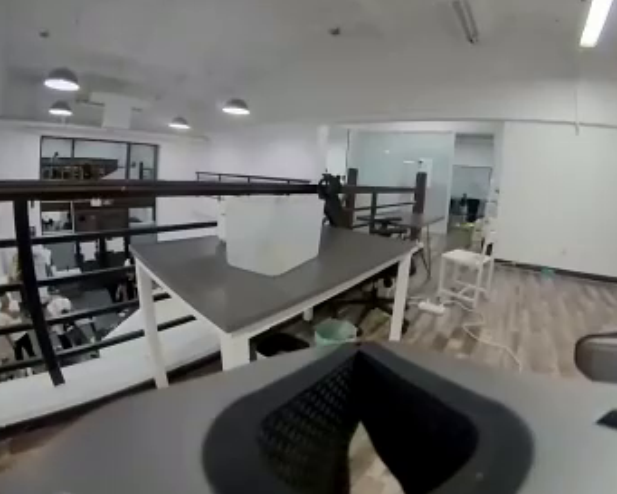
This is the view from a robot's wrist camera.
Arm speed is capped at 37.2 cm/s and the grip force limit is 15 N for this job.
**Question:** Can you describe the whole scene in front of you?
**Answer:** You are looking across an upper-level office space with white walls, a wood-look floor and dark railings on the left. A grey-topped table with white legs stands ahead, with a pale boxy object on it and bins beneath. A white stool and a glass partition are farther back, and a lower area is visible through the railing.

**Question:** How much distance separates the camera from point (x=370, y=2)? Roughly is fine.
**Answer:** about 2.7 metres

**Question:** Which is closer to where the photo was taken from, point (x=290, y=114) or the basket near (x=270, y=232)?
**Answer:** the basket near (x=270, y=232)

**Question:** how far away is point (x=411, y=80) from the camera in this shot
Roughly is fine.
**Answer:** about 3.7 metres

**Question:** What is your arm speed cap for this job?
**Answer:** 37.2 cm/s

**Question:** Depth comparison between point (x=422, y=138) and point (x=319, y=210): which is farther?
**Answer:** point (x=422, y=138)

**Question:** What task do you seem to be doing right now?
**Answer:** No clear task; the gripper is holding nothing

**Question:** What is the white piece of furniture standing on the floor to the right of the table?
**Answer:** It is a white stool.

